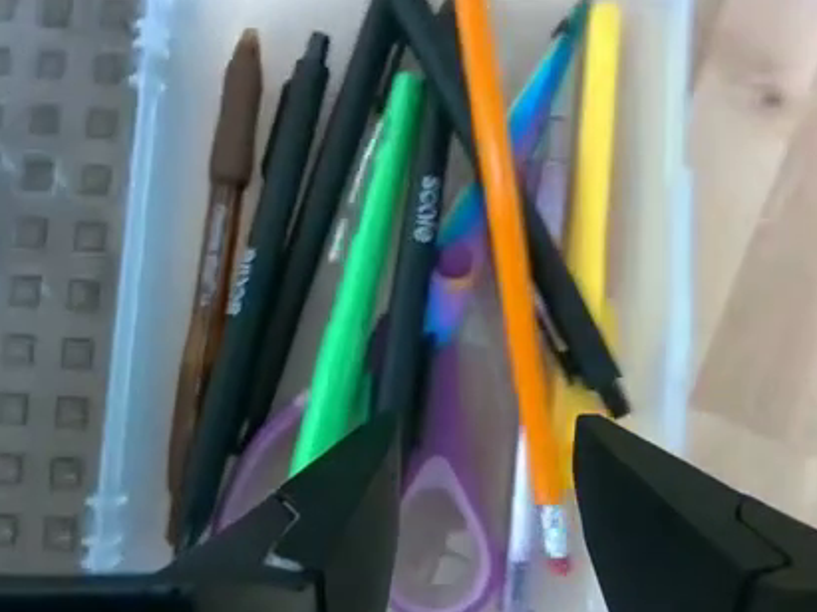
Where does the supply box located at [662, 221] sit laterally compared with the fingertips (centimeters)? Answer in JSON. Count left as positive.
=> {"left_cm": -5.9}
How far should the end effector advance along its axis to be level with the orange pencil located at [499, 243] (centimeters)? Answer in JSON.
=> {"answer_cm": 6.3}
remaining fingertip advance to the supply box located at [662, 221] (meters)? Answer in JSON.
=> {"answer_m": 0.095}
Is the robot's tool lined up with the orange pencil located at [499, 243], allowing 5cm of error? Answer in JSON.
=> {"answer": true}
